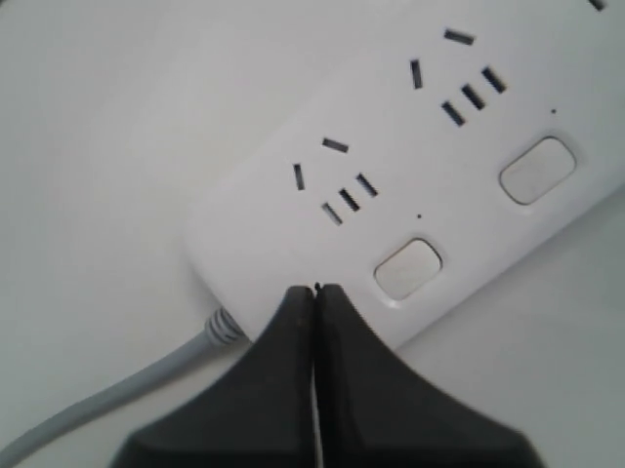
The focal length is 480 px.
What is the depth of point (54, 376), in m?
0.180
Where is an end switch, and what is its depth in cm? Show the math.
Position in the image: (408, 269)
Opposite edges: (382, 290), (434, 249)
Size in the image = √((434 − 382)² + (290 − 249)²) = 66 px
Real size ≈ 1.8 cm
Depth = focal length × real size ÷ size in the image = 480 × 1.8 ÷ 66 = 13.1 cm
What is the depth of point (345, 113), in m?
0.125
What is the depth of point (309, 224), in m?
0.130
